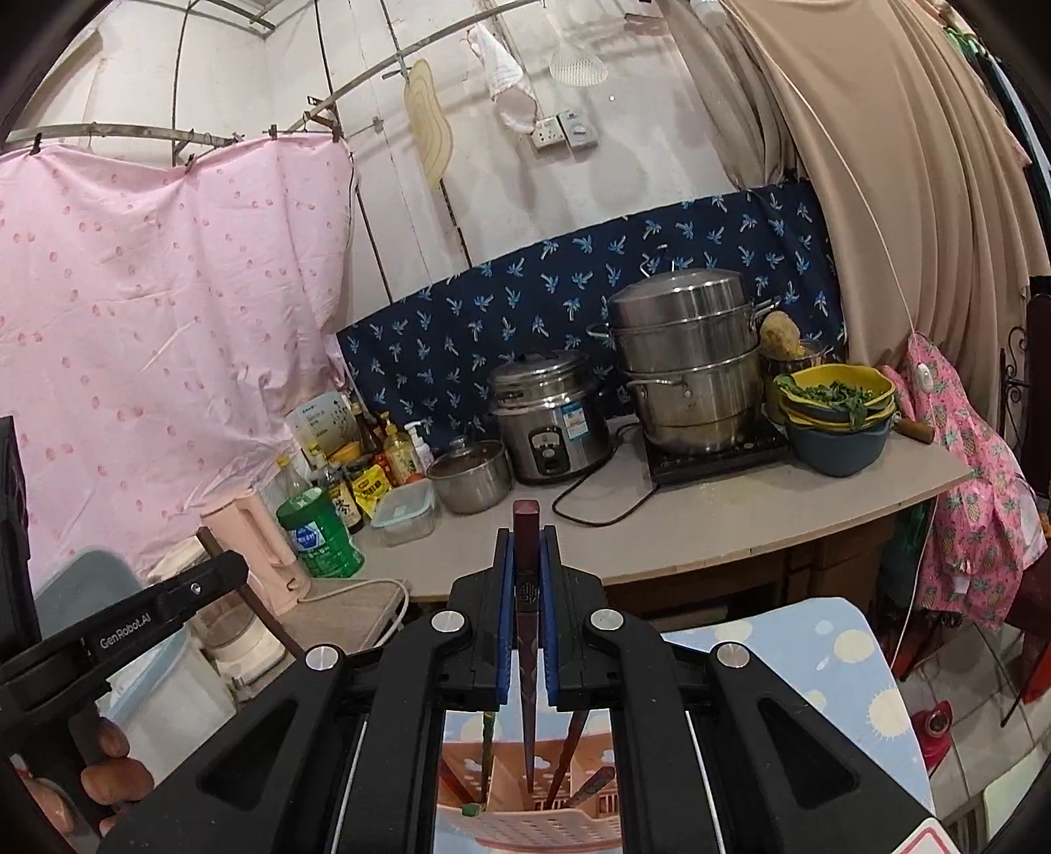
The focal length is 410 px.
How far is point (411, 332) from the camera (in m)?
1.111
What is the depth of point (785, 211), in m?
0.753
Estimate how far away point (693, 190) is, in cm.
91.6
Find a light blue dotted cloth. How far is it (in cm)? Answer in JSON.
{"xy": [819, 644], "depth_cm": 34.0}
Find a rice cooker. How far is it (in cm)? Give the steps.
Position in the image: (545, 399)
Edge pixels: (498, 428), (598, 405)
Apparent size = sqrt((598 - 498)^2 + (428 - 405)^2) = 103 px
Physical size: about 22.3 cm
Distance = focal length * physical size / apparent size = 410 * 22.3 / 103 = 88.8 cm
